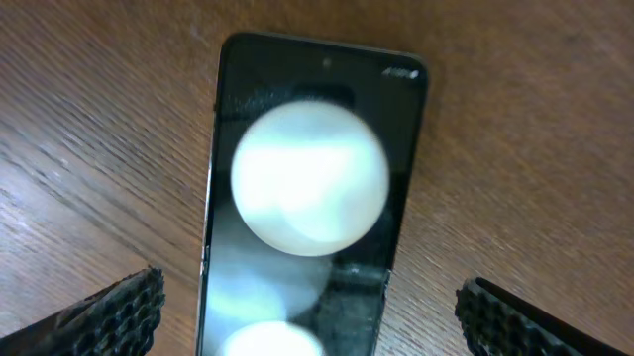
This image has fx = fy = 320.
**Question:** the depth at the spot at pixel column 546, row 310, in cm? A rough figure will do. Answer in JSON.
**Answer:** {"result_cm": 14}

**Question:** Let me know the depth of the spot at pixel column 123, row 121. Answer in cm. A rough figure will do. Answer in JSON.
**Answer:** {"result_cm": 12}

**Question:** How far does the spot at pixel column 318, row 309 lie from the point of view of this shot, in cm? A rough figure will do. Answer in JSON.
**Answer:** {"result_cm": 13}

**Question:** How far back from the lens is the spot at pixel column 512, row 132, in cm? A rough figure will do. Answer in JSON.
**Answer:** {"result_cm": 13}

